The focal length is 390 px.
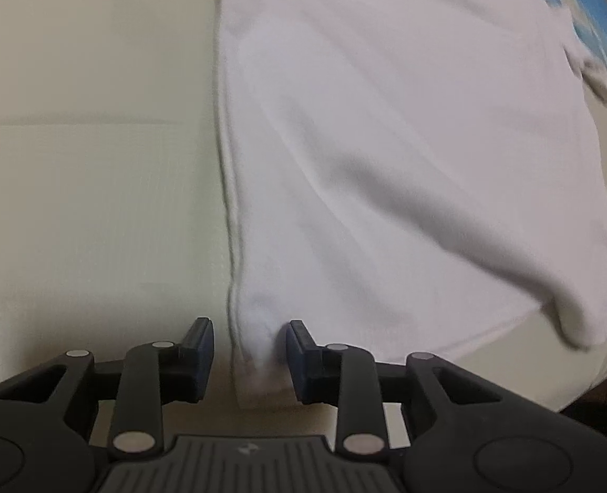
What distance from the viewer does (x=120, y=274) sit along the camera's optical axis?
0.467ft

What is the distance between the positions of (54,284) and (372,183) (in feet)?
0.502

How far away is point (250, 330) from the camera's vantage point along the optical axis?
15.3 cm

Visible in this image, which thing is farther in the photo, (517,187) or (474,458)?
(517,187)

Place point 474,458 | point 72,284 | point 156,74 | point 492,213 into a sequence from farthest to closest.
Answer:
1. point 492,213
2. point 156,74
3. point 72,284
4. point 474,458

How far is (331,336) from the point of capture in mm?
169

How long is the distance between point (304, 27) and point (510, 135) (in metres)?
0.166

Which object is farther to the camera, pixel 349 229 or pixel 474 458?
pixel 349 229

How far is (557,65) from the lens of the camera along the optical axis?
34.4 cm

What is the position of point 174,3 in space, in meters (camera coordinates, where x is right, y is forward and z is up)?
(-0.066, 0.172, 0.132)

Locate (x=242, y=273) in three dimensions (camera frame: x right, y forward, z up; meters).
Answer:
(-0.025, 0.158, -0.011)

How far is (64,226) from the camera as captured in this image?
0.136m

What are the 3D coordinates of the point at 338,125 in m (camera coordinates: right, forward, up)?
(0.019, 0.192, 0.061)

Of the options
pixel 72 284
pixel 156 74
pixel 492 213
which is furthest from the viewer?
pixel 492 213

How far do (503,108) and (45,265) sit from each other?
301 mm

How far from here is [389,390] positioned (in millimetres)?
99

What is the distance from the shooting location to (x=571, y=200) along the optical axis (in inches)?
11.03

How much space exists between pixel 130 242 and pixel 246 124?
0.246 ft

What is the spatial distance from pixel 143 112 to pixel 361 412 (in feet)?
0.493

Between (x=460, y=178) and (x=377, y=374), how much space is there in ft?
0.524

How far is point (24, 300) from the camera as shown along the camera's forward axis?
0.124 metres

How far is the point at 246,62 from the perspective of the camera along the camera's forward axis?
0.596 ft

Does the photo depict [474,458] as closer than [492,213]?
Yes
